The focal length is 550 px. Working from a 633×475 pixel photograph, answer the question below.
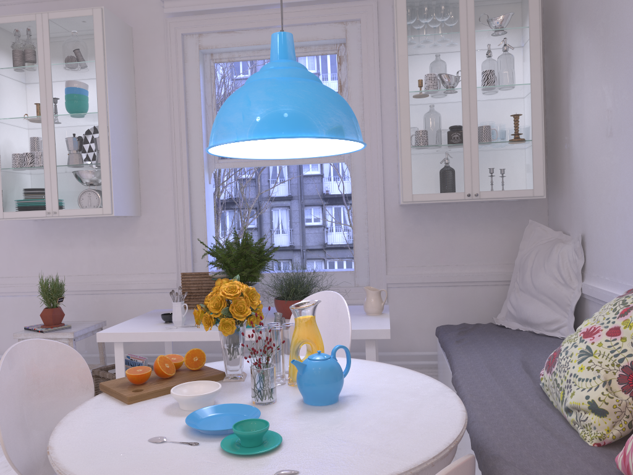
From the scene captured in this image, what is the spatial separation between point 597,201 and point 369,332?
4.25 ft

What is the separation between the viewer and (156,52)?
12.5 ft

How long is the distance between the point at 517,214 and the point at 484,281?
18.8 inches

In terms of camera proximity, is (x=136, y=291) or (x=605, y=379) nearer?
(x=605, y=379)

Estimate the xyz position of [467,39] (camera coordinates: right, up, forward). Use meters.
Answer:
(0.87, 1.14, 3.16)

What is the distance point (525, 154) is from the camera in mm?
3142

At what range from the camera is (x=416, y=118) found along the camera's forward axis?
321 centimetres

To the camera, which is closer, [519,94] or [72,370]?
[72,370]

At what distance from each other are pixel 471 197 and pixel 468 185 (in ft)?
0.23

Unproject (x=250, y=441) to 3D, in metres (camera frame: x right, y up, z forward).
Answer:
(-0.15, -0.47, 1.28)

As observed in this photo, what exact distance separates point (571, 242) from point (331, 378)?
208 centimetres

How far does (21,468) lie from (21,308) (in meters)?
2.88

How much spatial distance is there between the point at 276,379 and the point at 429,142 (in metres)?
1.93

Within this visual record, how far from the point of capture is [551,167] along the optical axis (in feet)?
11.3

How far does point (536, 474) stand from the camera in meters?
1.42

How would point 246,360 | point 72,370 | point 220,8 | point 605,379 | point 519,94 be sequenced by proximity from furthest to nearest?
point 220,8
point 519,94
point 246,360
point 72,370
point 605,379

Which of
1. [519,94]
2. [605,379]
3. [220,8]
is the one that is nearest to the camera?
[605,379]

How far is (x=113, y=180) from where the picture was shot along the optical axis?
11.4 ft

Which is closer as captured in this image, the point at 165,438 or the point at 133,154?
the point at 165,438

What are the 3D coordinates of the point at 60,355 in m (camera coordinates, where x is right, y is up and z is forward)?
(-0.80, -0.37, 1.71)

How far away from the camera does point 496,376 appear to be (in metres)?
2.25

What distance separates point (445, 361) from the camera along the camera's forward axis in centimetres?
296

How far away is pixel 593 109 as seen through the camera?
271 cm
